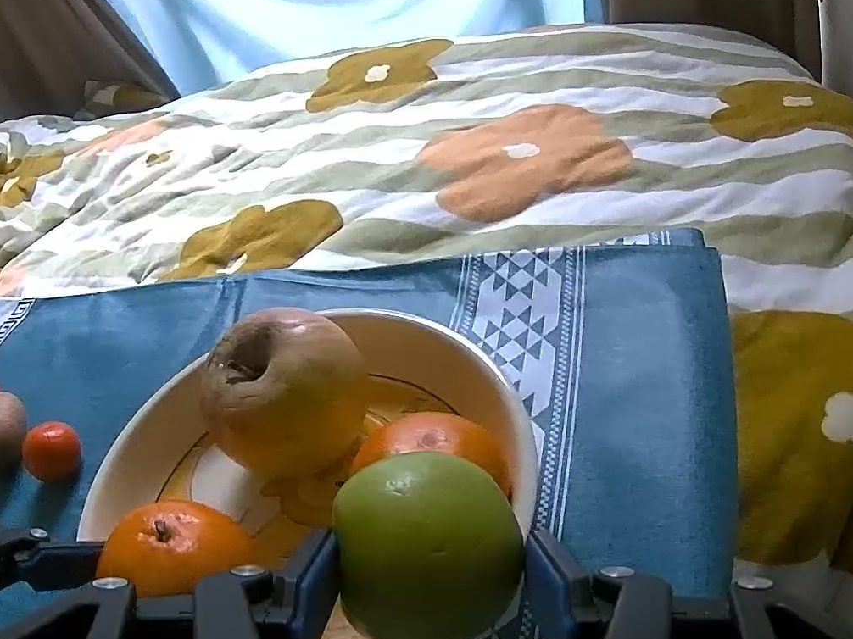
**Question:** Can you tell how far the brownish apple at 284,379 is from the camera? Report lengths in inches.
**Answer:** 9.5 inches or so.

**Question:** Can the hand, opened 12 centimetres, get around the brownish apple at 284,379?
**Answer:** Yes.

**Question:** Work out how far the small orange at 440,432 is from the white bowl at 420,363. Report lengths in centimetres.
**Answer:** It comes to 7.1 centimetres.

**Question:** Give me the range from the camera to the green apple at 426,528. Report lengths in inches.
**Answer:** 5.1 inches.

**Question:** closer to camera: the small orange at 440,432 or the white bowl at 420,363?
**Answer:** the small orange

